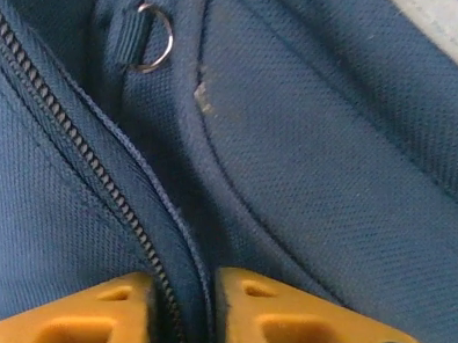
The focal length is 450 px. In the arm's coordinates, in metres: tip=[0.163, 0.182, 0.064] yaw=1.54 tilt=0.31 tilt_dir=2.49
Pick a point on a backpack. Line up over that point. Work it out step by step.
Backpack: pixel (274, 64)
Going straight down, the gripper lands at: (194, 299)
Error right in the picture ≈ 0.015 m
Error up in the picture ≈ 0.048 m
Picture right, in the arm's axes = (cos(yaw), sin(yaw)) = (cos(1.54), sin(1.54)) = (0.031, 1.000)
Picture up, in the arm's axes = (-sin(yaw), cos(yaw)) = (-1.000, 0.031)
Move = error right * picture right + error up * picture up = 0.015 * (0.031, 1.000) + 0.048 * (-1.000, 0.031) = (-0.048, 0.016) m
Target = tip + move = (0.163, 0.182) + (-0.048, 0.016) = (0.115, 0.198) m
Length of the move = sqrt((-0.048)^2 + 0.016^2) = 0.051 m
Already lined up (within 0.02 m)? 0.051 >= 0.02, so no
